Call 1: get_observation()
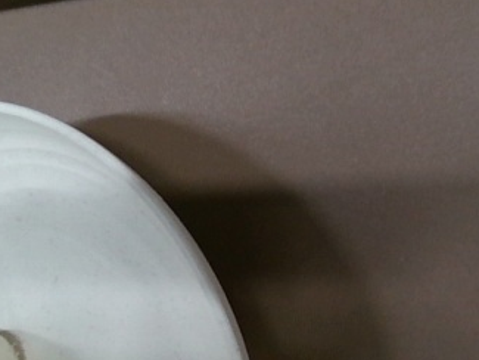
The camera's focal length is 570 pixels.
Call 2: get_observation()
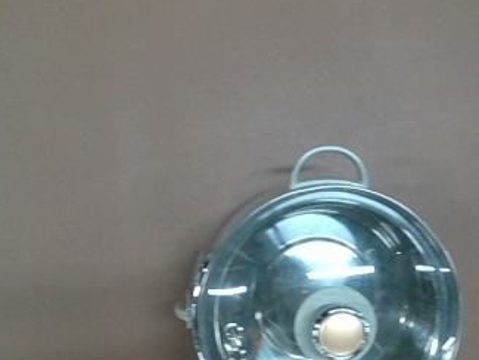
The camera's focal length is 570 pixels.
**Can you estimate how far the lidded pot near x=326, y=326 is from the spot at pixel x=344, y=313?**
They're about 0.7 inches apart.

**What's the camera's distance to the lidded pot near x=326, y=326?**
It's about 18.0 inches away.

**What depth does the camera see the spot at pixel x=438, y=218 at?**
It's about 24.9 inches away.

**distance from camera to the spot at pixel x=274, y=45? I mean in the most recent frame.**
Approximately 25.2 inches.

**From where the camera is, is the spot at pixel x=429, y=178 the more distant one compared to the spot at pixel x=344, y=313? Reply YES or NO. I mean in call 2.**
YES

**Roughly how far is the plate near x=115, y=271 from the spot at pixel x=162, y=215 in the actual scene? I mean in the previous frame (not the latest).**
The distance is about 1.7 inches.

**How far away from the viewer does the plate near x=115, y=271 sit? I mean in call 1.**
About 7.5 inches.

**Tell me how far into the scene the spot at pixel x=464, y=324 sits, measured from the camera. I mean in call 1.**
I'd say 6.1 inches.

